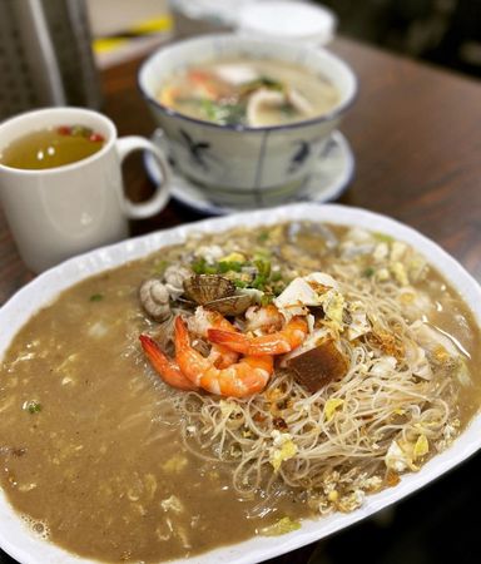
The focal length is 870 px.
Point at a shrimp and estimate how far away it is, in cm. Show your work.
Position in the image: (263, 341)
Opposite edges: (209, 340), (306, 335)
Size in the image = √((306 - 209)² + (340 - 335)²) = 97 px
Real size ≈ 5.9 cm
Distance = focal length × real size / size in the image = 870 × 5.9 / 97 = 52.9 cm
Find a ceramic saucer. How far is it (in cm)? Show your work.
Position in the image: (310, 192)
Opposite edges: (154, 182), (352, 172)
Size in the image = √((352 - 154)² + (182 - 172)²) = 198 px
Real size ≈ 17.2 cm
Distance = focal length × real size / size in the image = 870 × 17.2 / 198 = 75.6 cm
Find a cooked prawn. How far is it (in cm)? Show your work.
Position in the image: (221, 377)
Opposite edges: (175, 351), (264, 385)
Size in the image = √((264 - 175)² + (385 - 351)²) = 95 px
Real size ≈ 5.8 cm
Distance = focal length × real size / size in the image = 870 × 5.8 / 95 = 53.1 cm
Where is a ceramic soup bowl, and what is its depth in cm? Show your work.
Position in the image: (242, 144)
Opposite edges: (144, 97), (327, 139)
Size in the image = √((327 - 144)² + (139 - 97)²) = 188 px
Real size ≈ 15.3 cm
Distance = focal length × real size / size in the image = 870 × 15.3 / 188 = 70.8 cm
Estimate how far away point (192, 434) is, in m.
0.527
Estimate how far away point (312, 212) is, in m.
0.669
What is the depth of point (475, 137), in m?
0.841
